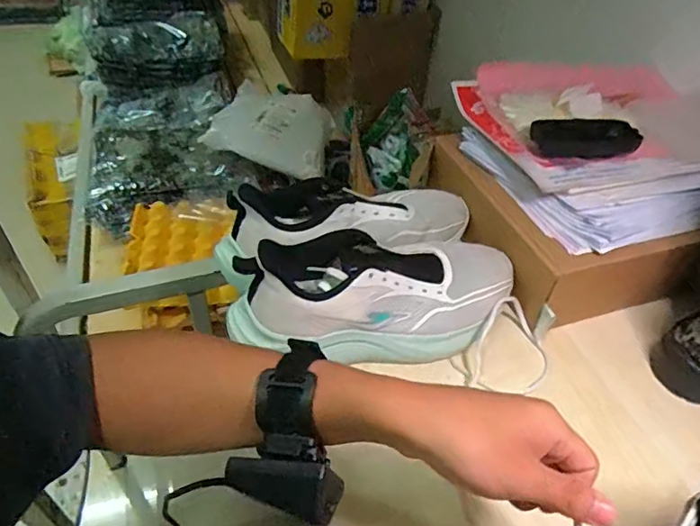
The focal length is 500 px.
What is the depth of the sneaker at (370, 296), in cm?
47.0
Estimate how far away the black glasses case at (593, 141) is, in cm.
55.4
